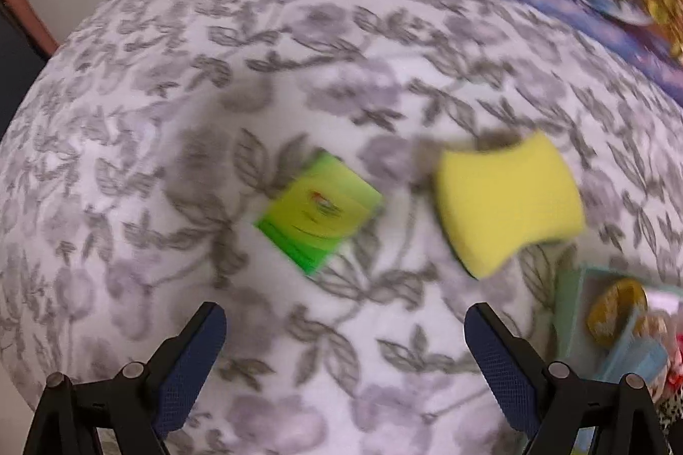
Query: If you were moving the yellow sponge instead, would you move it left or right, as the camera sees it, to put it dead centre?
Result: left
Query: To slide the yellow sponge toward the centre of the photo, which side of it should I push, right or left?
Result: right
